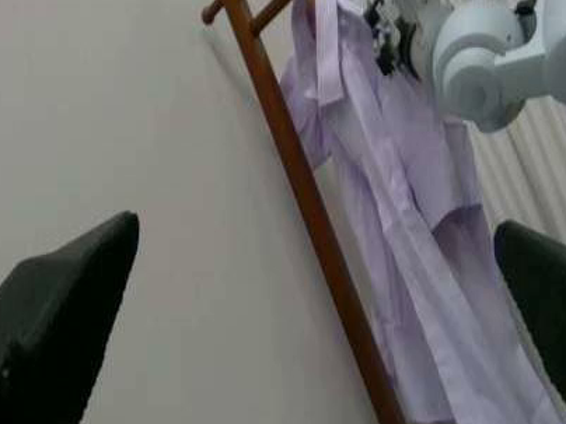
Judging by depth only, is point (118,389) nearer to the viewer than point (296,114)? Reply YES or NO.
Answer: YES.
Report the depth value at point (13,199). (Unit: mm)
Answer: 524
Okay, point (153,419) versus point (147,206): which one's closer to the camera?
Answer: point (153,419)
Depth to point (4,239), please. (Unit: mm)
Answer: 501
